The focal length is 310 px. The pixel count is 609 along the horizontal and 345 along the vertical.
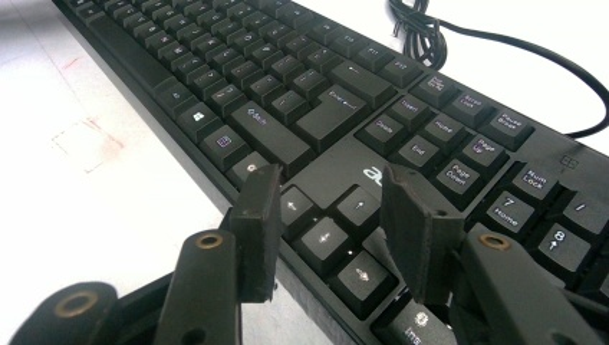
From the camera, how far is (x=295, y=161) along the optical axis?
138mm

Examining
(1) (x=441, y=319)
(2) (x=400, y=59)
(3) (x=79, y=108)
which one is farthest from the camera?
(3) (x=79, y=108)

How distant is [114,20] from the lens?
0.770ft

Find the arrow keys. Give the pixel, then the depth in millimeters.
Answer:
[326,233], 118 millimeters

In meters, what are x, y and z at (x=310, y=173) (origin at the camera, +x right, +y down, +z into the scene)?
(0.003, 0.001, 0.137)

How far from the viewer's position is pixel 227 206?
14.4 centimetres

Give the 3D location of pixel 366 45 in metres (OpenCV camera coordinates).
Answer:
(0.037, -0.074, 0.183)

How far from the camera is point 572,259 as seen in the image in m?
0.10

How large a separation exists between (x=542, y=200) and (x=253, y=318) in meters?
0.12

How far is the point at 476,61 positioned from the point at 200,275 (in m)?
0.22

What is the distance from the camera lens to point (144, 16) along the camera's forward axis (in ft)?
0.74

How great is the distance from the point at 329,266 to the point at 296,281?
18 millimetres

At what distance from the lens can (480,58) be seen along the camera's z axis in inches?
8.05

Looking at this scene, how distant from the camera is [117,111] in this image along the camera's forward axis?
195 mm

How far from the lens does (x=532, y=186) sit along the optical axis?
0.396 ft

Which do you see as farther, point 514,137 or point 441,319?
point 514,137

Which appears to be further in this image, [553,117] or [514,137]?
[553,117]

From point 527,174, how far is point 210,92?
15.5 cm
